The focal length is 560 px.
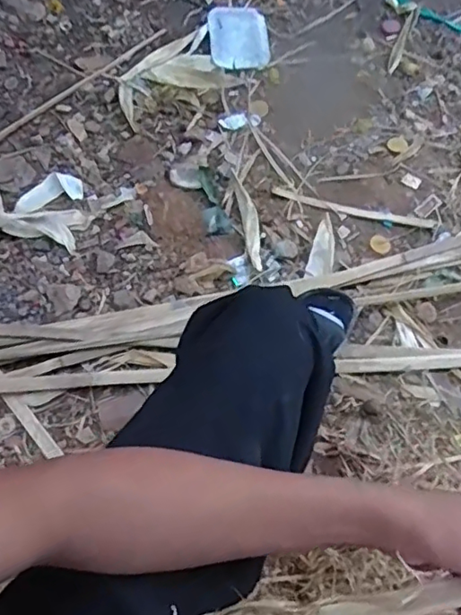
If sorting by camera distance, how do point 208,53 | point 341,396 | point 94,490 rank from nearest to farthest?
point 94,490 < point 341,396 < point 208,53

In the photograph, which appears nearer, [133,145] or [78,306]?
[78,306]

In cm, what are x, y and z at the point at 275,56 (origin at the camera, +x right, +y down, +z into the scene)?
(9.3, -51.7, 117.7)

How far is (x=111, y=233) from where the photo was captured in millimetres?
1015

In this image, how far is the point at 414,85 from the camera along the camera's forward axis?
3.772 ft

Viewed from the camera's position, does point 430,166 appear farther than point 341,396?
Yes

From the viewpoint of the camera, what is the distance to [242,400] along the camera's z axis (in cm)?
42.6

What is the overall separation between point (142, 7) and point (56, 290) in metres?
0.660

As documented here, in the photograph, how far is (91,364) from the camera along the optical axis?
2.970ft

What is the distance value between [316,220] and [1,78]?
0.690m

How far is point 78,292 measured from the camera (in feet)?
3.147

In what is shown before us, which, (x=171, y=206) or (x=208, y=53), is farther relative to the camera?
(x=208, y=53)

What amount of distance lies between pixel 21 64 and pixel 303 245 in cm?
68.9

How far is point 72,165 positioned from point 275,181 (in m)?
0.386

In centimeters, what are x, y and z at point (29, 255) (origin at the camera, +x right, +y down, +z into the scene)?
(-35.9, -9.3, 99.6)

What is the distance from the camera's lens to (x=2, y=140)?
1.067 metres

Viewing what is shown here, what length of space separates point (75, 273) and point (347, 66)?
0.687 meters

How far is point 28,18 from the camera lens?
1165 millimetres

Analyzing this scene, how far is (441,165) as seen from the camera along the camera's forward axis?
1.085 metres

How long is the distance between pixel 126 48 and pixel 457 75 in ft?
2.218

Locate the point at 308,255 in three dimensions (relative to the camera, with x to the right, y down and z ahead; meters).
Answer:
(0.137, -0.092, 0.995)

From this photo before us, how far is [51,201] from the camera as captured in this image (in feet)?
3.375

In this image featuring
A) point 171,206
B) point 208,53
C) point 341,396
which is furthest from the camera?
point 208,53
